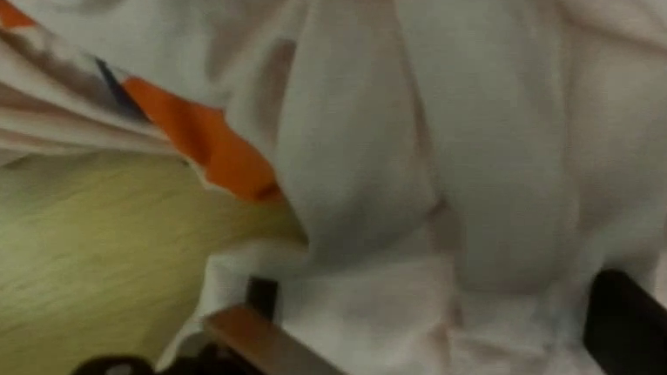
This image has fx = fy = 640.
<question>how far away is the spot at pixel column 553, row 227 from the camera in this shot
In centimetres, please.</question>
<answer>14.6 centimetres</answer>
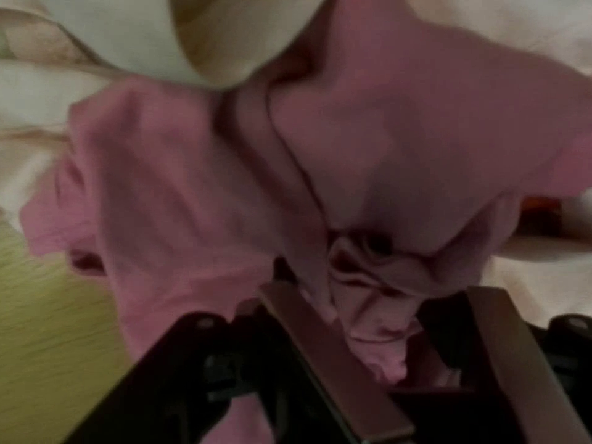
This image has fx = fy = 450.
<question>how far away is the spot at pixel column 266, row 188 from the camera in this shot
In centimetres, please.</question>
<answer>14.1 centimetres</answer>
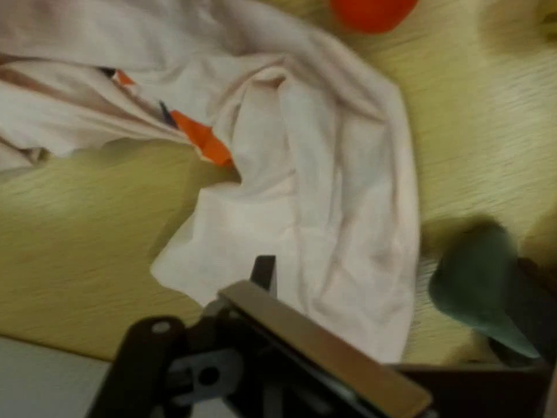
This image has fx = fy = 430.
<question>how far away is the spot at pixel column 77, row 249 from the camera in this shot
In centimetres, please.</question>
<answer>29.1 centimetres</answer>
